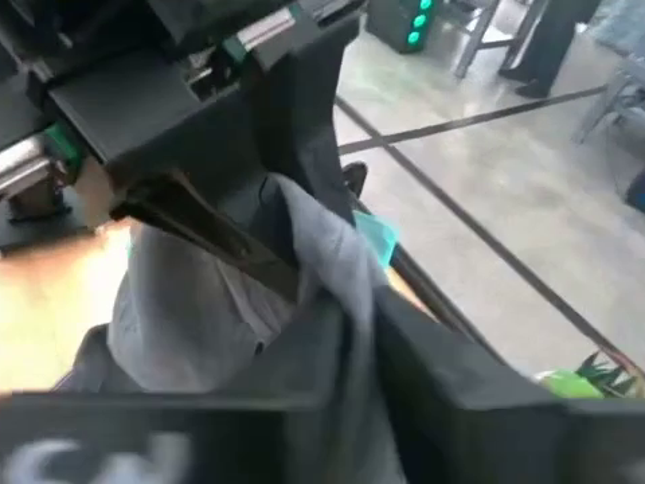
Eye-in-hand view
Input: Tell me how far into the scene the point at (500, 92) sits, measured from the camera. (in m)
Output: 3.19 m.
Input: When you look at this photo, can you tell me which of the two, the point at (632, 245) or the point at (133, 155), is positioned farther away from the camera that took it?
Output: The point at (632, 245).
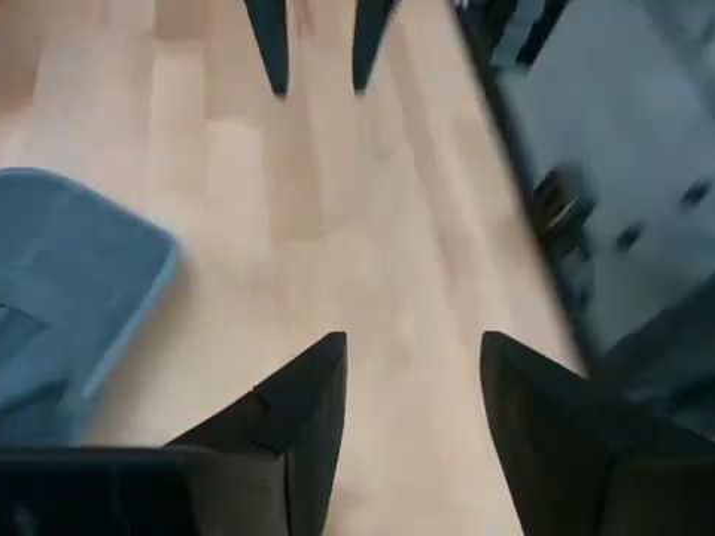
Input: Tell me how far into the scene the point at (562, 383) sits, measured from the camera. (in m)
Output: 0.08 m.
Input: When you look at this photo, can you tell me which of the two, the point at (389, 390) or the point at (79, 88), is positioned farther away from the camera that took it?
Output: The point at (79, 88).
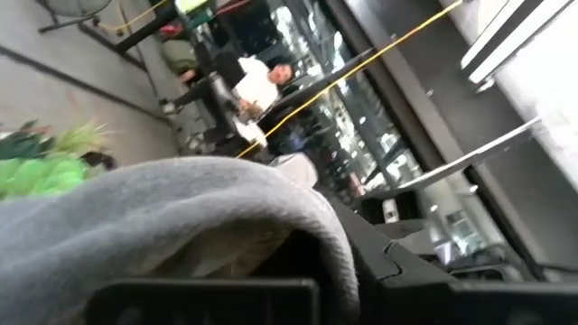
Input: Tell me how far into the scene the point at (125, 191) sits, measured from the camera. (in m)
Output: 0.07 m.
Input: When you look at this photo, can you tell me which of the two, the point at (253, 131) or the point at (1, 136), is positioned farther away from the camera that took it?
Output: The point at (253, 131).
